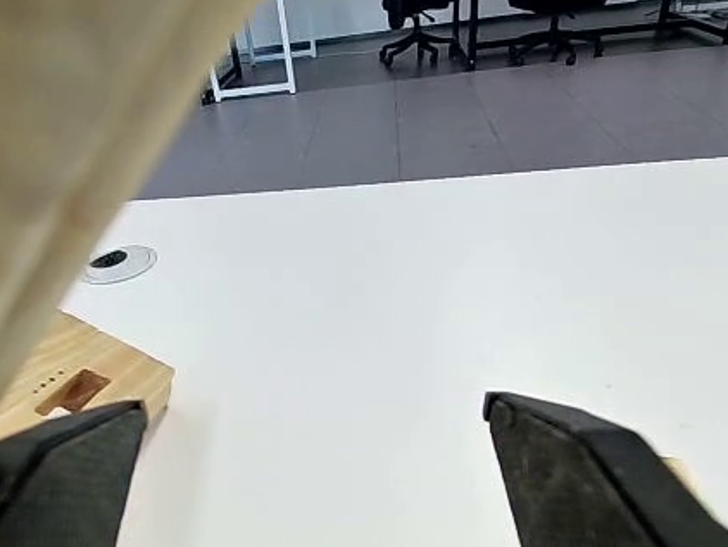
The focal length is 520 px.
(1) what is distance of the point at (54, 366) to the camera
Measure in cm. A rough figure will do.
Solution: ~23 centimetres
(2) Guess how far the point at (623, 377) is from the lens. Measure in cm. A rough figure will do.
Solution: ~25 centimetres
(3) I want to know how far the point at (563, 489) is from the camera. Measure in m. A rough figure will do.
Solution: ~0.07 metres
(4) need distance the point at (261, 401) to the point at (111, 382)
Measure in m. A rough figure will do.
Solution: ~0.07 metres
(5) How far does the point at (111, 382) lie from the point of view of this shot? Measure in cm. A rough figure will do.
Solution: ~24 centimetres
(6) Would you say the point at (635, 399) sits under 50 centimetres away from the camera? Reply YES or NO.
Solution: YES
